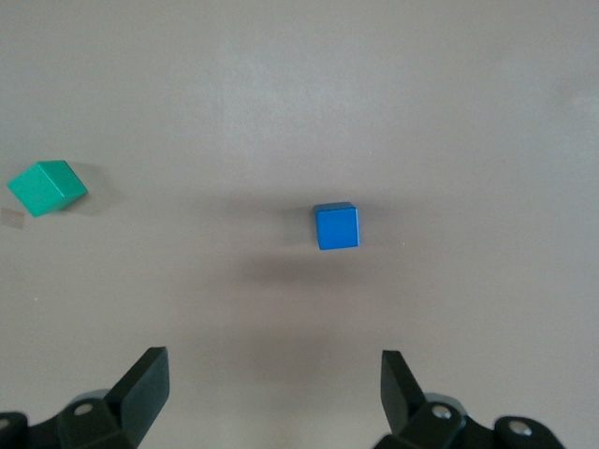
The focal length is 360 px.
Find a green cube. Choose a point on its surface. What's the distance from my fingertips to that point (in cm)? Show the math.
Where the fingertips would meet: pixel (278, 357), depth ≈ 16.4 cm
Green cube: pixel (49, 186), depth ≈ 42.1 cm
Forward = object depth - fingertip depth = 42.1 - 16.4 = 25.7 cm
Right of the fingertips ≈ -28.6 cm
Down from the fingertips ≈ -10.6 cm
Distance = √(forward² + right² + down²) = √(25.7² + (-28.6)² + (-10.6)²) = 39.9 cm
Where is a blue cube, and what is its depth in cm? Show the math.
Location: (338, 229)
Edges: (335, 203), (340, 248)
Size in the image = √((340 - 335)² + (248 - 203)²) = 45 px
True size ≈ 5.8 cm
Depth = focal length · true size / size in the image = 360 · 5.8 / 45 = 46.4 cm
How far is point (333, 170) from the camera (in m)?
0.476
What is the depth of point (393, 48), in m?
0.444
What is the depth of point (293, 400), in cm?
55.3
